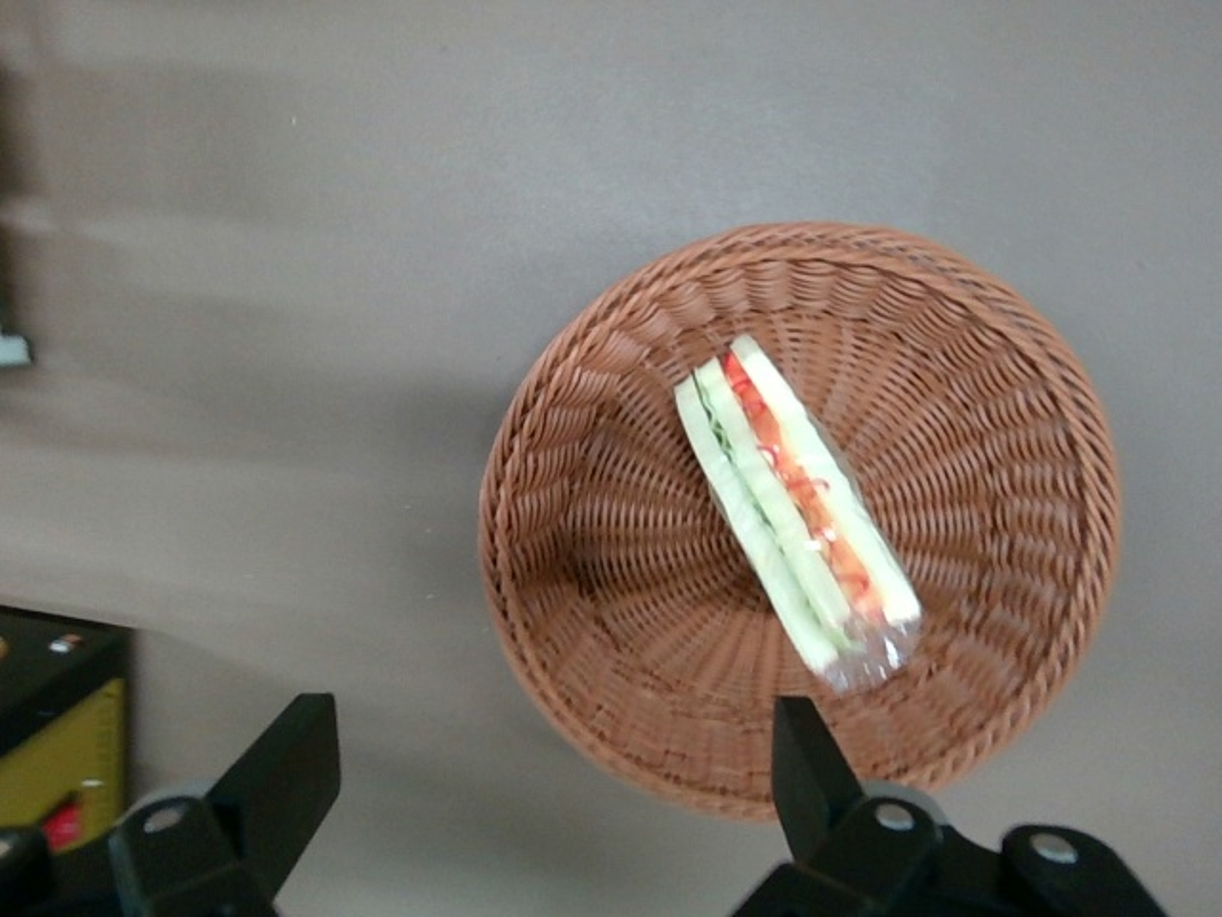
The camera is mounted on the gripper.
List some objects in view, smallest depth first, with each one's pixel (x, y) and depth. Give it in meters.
wrapped sandwich: [841, 595], 0.276 m
black and yellow box: [63, 682], 0.374 m
brown wicker basket: [625, 606], 0.400 m

